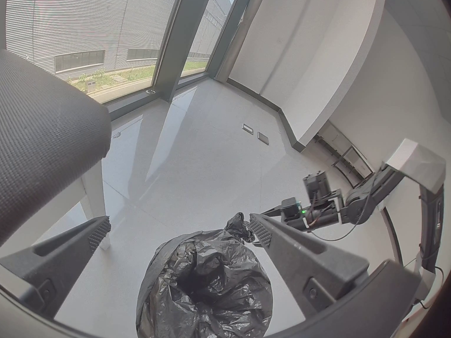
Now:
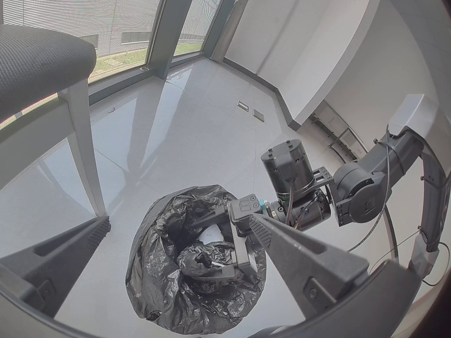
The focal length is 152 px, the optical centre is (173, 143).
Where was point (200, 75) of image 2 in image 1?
[205, 97]
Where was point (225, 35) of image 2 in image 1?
[229, 56]
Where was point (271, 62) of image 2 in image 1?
[274, 82]
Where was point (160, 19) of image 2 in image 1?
[167, 41]
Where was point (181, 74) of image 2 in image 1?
[186, 96]
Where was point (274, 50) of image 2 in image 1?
[277, 71]
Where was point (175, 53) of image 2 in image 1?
[181, 75]
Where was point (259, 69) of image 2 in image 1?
[262, 89]
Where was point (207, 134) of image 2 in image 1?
[212, 160]
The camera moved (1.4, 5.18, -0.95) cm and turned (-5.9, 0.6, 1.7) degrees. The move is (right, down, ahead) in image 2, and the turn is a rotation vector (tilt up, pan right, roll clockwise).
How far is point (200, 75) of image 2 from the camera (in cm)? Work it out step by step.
In image 1: (205, 97)
Lens distortion: small
Without the rotation = (205, 97) rotated by (5.9, -0.6, -1.7) degrees = (203, 78)
Disparity in x = 203 - 200 = 3 px, too small to triangulate
Depth ≈ 147.8 cm
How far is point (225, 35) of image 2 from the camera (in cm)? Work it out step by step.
In image 1: (229, 56)
Lens distortion: too large to triangulate
Depth ≈ 188.3 cm
